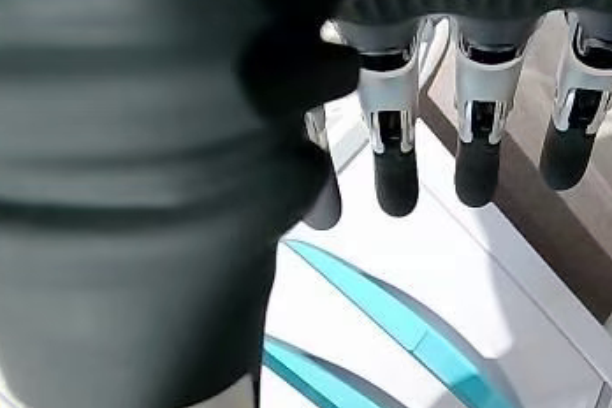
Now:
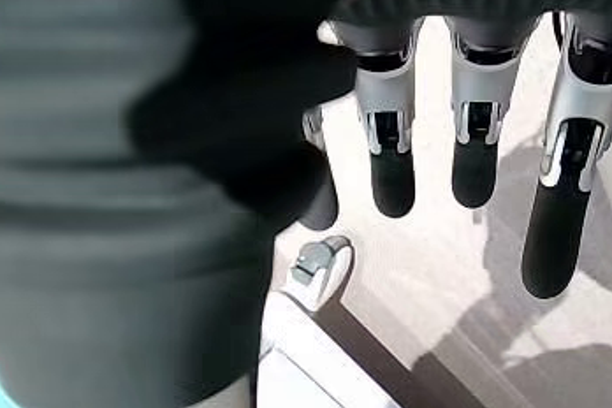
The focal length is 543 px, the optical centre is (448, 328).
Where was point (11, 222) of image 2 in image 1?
on the gripper
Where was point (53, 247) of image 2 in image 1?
on the gripper
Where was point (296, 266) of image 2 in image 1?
hidden
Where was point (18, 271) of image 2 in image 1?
on the gripper
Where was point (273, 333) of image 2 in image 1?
hidden
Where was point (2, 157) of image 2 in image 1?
on the gripper
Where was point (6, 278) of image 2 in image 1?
on the gripper
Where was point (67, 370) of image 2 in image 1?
on the gripper
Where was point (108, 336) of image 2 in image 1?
on the gripper
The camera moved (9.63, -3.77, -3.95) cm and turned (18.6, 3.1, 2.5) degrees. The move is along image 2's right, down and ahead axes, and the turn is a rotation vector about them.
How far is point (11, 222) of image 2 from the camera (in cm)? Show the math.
Match in image 1: it moves with the camera, so can't triangulate
Depth ≈ 4.2 cm
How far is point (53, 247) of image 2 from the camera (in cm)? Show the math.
Match in image 1: it moves with the camera, so can't triangulate
Depth ≈ 4.3 cm
